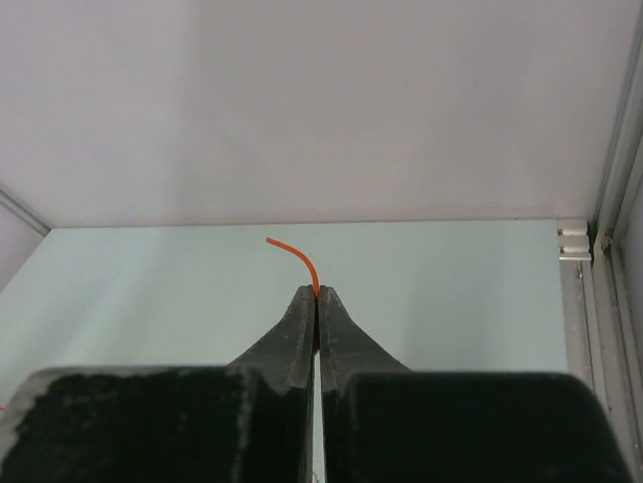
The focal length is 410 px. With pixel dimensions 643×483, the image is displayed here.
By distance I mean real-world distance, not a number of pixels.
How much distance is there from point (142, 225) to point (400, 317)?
2.032 ft

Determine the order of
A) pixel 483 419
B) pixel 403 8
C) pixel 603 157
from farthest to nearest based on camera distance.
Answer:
pixel 603 157 → pixel 403 8 → pixel 483 419

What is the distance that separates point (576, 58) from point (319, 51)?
0.267 m

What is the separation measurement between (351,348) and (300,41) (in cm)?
45.8

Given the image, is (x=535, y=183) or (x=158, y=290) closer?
(x=535, y=183)

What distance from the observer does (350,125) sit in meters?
0.541

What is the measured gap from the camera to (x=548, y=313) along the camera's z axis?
0.483 m

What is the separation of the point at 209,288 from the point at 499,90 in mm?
523

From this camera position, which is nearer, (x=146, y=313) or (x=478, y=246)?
(x=478, y=246)

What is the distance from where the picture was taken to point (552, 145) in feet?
1.594

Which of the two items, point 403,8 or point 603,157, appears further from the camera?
point 603,157

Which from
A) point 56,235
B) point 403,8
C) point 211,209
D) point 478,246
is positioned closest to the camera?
point 403,8

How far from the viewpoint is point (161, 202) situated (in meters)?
0.803

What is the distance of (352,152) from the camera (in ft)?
1.888

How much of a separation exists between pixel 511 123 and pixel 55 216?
3.266 ft

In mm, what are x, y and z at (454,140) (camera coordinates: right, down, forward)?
(168, -127, 517)

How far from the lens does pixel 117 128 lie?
2.183 ft

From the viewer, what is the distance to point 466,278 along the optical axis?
550 mm

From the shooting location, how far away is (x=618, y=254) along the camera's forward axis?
521 millimetres

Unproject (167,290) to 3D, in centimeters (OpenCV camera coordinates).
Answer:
(-27.5, 8.7, 73.0)

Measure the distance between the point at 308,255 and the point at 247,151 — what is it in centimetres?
19.2

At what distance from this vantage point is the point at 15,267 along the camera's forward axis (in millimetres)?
975

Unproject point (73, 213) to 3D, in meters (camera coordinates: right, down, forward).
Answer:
(-0.573, -0.064, 0.938)
